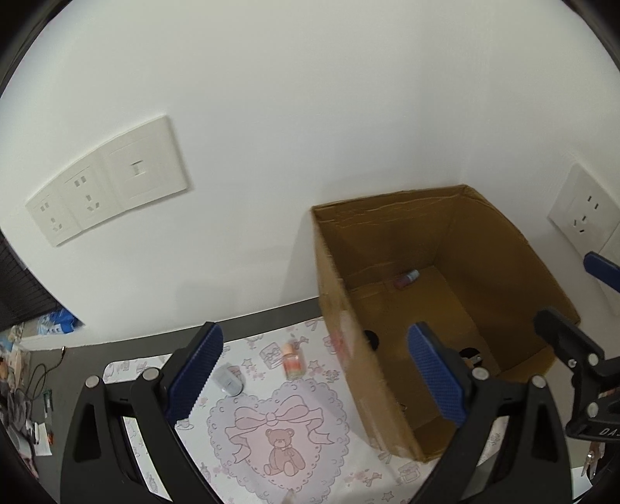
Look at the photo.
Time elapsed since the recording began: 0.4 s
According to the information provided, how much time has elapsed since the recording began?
The elapsed time since the recording began is 0.4 s.

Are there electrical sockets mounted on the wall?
Yes, there are electrical sockets mounted on the wall.

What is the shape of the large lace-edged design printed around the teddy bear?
A heart shape.

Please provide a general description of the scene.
An open brown cardboard box stands against a white wall beside a pale mat printed with a teddy bear and bows. Small containers lie on the mat and inside the box, while dark gripper fingers with blue pads extend into view. White socket panels are mounted on the walls.

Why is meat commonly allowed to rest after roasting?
Resting allows the meat to retain more of its juices when it is carved.

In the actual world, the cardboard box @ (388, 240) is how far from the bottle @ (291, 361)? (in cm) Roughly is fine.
24 cm.

